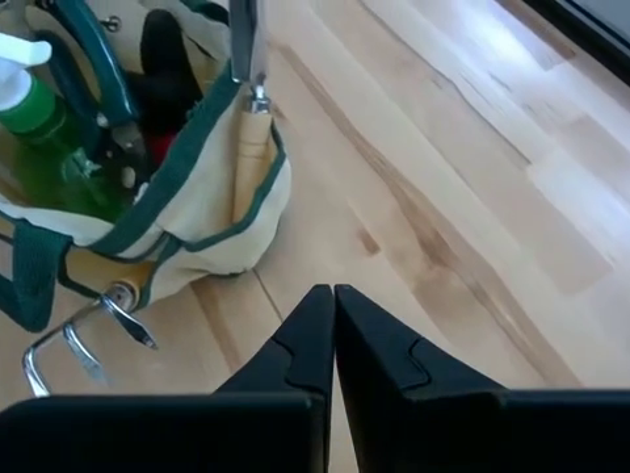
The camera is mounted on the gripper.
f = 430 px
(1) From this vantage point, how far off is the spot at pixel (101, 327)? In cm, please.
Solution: About 28.8 cm.
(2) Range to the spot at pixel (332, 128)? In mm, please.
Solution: About 362 mm.
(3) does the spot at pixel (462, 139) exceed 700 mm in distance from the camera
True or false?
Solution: False.
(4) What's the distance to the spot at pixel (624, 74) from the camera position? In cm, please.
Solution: About 38.0 cm.
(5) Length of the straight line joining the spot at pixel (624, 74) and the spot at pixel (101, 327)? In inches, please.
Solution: About 18.7 in.
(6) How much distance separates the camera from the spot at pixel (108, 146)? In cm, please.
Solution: About 22.6 cm.
